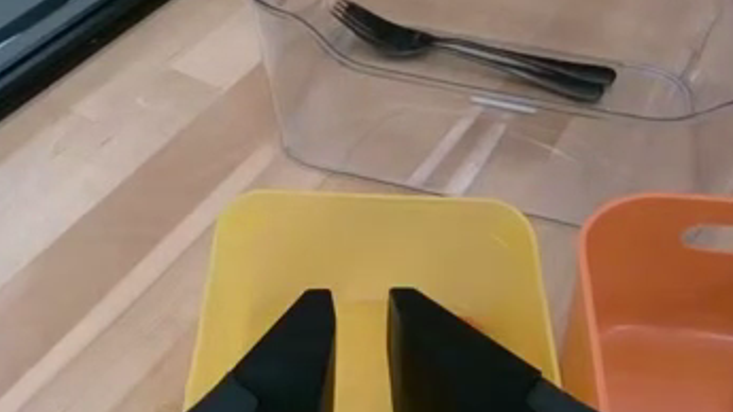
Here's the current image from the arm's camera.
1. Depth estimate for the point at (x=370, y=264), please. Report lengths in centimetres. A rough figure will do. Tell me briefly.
About 32 cm.
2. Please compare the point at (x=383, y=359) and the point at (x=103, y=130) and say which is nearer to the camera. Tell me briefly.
That would be the point at (x=383, y=359).
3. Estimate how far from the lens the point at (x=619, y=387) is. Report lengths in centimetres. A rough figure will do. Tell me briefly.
It's 31 cm away.
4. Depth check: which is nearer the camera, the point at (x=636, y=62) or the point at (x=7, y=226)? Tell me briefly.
the point at (x=7, y=226)
